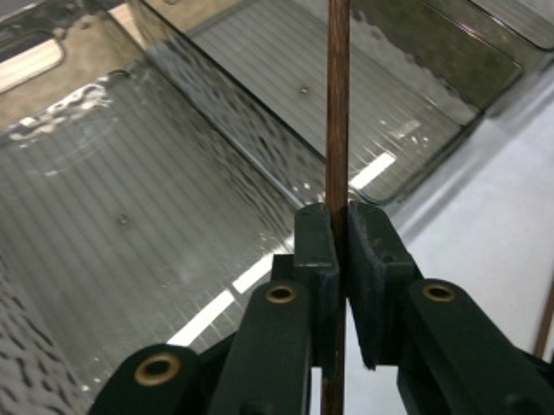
The depth of the surface at (494, 73) is 0.251m.
As the crow flies, the surface at (322, 97) to the surface at (68, 334) is 0.255m.
The range from the camera to the surface at (322, 97) is 0.321m.
In camera coordinates, the surface at (148, 313) has a depth of 0.247m.
A string stretched from the surface at (148, 313) to the surface at (494, 73) would measure 0.286m.
In camera coordinates, the surface at (89, 192) has a depth of 0.286m.
